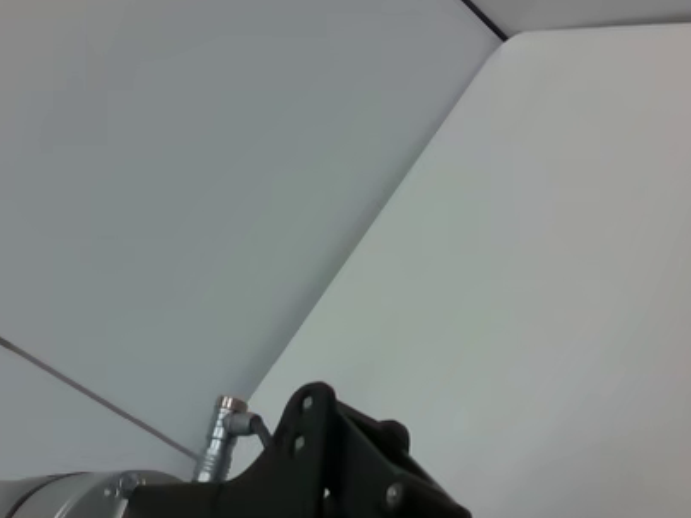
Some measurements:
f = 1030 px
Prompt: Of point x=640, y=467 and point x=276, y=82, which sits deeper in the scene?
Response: Point x=276, y=82 is further away.

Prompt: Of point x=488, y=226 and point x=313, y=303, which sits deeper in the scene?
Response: Point x=313, y=303 is further away.

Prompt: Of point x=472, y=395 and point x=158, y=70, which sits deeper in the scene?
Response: Point x=158, y=70 is further away.

